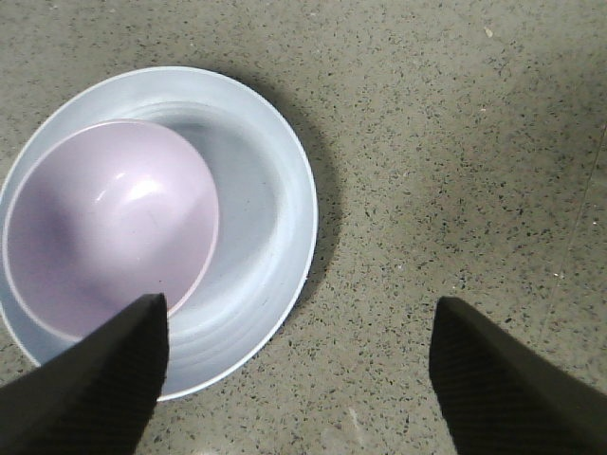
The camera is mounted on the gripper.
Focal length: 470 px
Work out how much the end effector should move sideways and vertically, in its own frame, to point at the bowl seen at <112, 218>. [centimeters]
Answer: 13.3 left; 5.3 down
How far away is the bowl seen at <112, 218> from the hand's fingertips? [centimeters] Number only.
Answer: 25.0
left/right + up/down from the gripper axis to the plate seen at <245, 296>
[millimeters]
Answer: 38 left; 92 down
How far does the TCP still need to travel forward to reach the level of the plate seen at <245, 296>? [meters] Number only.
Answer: 0.165
